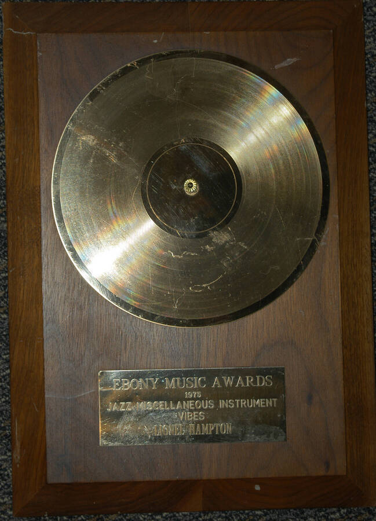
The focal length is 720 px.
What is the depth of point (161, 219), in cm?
78.4
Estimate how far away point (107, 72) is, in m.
0.79
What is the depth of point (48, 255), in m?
0.79
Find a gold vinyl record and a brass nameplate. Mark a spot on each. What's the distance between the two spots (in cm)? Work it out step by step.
Gold vinyl record: pixel (189, 189), depth ≈ 78.5 cm
Brass nameplate: pixel (191, 405), depth ≈ 78.0 cm
Gap across the image ≈ 23.4 cm
Depth gap = 78.5 − 78.0 = 0.5 cm
Total distance = √(gap across the image² + depth gap²) = √(23.4² + 0.5²) = 23.4 cm
